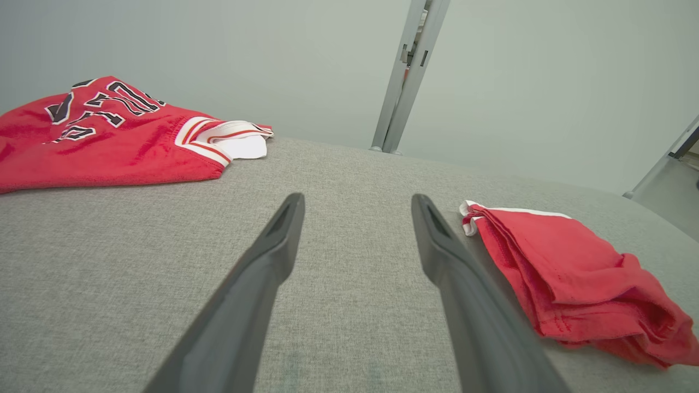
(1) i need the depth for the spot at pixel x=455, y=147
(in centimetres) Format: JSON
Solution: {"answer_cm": 76.4}
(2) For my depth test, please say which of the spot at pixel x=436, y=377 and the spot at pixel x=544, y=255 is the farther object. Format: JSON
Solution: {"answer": "spot at pixel x=544, y=255"}
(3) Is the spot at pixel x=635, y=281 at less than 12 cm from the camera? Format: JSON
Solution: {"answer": false}
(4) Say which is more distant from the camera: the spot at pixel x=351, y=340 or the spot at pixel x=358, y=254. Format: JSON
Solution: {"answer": "spot at pixel x=358, y=254"}
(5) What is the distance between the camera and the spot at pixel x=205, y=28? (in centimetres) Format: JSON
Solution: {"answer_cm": 53.9}
